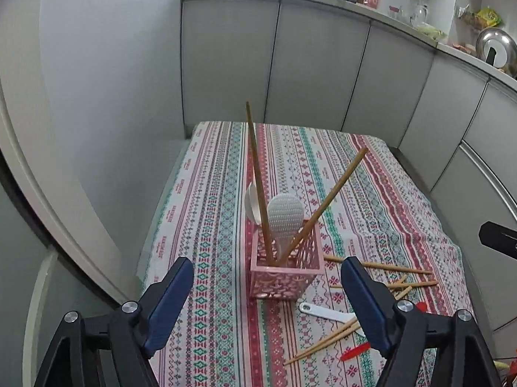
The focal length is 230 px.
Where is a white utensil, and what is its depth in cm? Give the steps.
Pixel: (285, 208)
Edge pixels: (270, 228), (302, 221)
Size in pixels = sqrt((302 - 270)**2 + (228 - 221)**2) = 33 px
Real size ~ 3.9 cm
Depth = focal length * real size / size in pixels = 230 * 3.9 / 33 = 27.2 cm
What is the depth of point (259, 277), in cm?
24.2
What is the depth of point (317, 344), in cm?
24.6
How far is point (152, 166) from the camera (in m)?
0.727
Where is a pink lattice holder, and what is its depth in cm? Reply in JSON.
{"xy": [270, 282], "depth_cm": 25.2}
